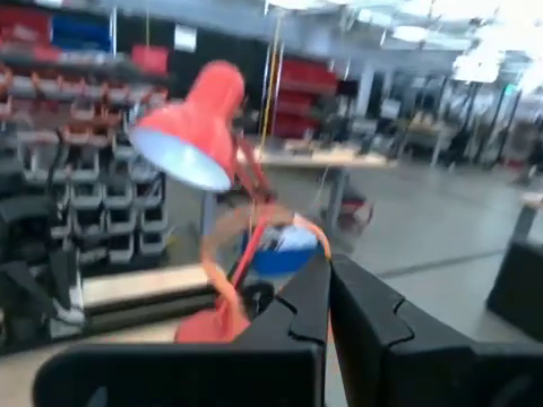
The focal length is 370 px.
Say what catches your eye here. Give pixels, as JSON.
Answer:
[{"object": "thin orange rubber band", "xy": [265, 244]}]

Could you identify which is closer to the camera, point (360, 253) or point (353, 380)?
point (353, 380)

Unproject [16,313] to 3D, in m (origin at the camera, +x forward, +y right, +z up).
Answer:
(0.581, -0.395, -0.171)

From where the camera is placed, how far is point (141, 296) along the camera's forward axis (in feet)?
2.412

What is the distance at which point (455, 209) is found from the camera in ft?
14.255

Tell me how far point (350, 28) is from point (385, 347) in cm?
561.3

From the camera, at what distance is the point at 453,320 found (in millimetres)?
2213

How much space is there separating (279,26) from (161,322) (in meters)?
4.796

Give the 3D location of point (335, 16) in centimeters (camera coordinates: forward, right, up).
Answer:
(487.8, 86.6, 252.6)

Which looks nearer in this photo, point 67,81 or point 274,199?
point 274,199

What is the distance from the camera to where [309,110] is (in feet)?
14.583

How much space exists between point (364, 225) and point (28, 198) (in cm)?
322.6

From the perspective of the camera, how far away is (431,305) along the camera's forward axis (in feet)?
7.707

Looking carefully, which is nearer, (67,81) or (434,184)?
(67,81)

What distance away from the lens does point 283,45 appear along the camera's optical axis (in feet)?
15.843

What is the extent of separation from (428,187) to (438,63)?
186.3 centimetres

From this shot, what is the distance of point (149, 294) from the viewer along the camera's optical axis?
0.747 meters

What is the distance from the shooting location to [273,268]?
8.068 feet
